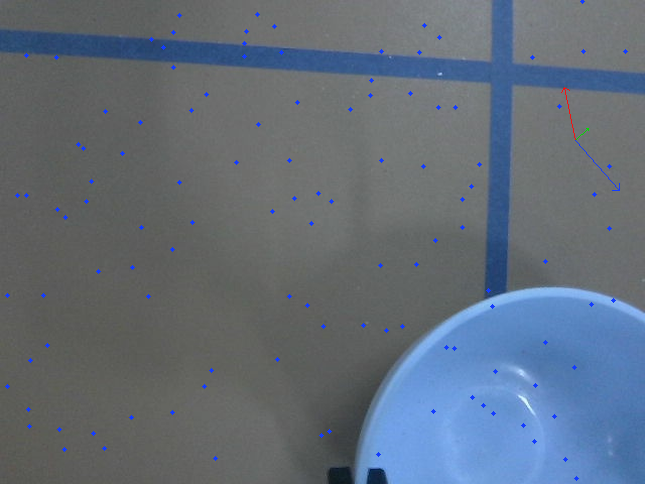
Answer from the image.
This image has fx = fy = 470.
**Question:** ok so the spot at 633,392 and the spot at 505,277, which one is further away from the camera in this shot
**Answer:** The spot at 505,277 lies farther out.

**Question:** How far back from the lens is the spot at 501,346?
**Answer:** It's 18.4 cm away.

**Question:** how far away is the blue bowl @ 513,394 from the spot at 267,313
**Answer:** About 10.8 cm, straight-line.

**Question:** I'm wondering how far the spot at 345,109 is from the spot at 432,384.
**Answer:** Close to 12.2 cm.

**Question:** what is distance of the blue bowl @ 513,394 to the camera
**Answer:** It's 19.4 cm away.

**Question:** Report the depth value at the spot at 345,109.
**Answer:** Roughly 20.7 cm.

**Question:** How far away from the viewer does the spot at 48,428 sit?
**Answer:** 19.5 cm or so.

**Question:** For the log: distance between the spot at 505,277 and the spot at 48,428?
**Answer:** roughly 20.6 cm

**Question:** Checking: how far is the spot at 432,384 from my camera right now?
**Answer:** Roughly 18.8 cm.

